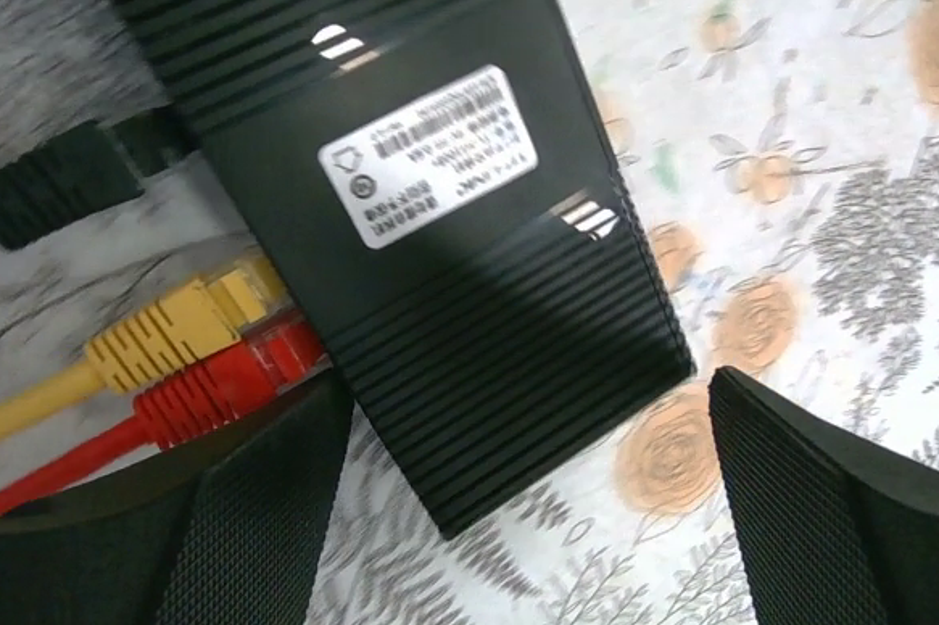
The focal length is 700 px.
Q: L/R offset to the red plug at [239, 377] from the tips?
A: Left: 0.052 m
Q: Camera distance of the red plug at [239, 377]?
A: 0.123 m
